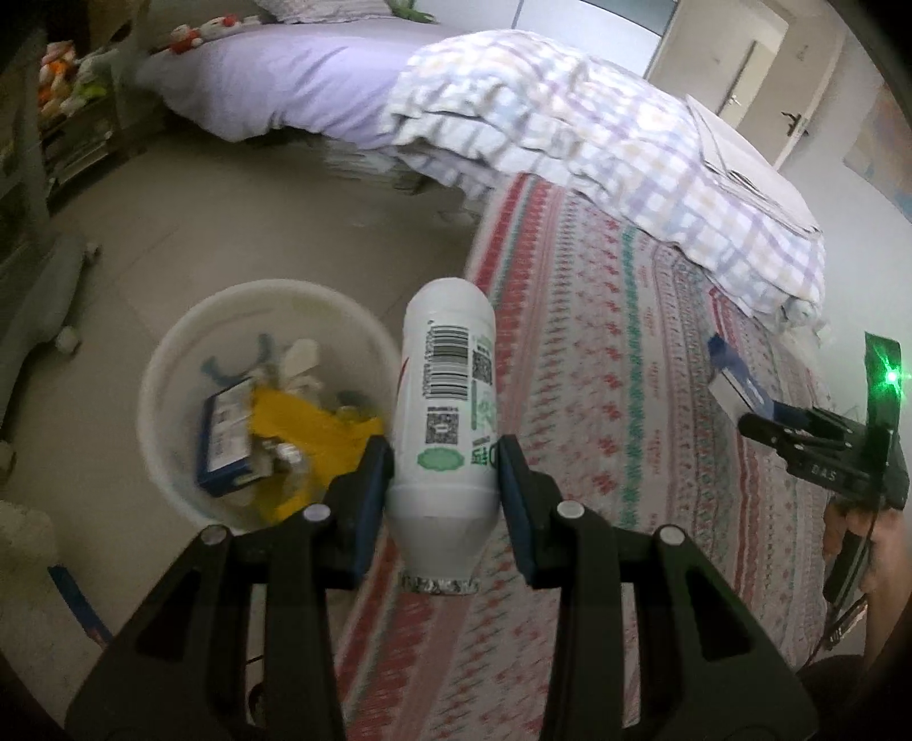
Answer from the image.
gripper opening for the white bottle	3.1 centimeters
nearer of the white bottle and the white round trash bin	the white bottle
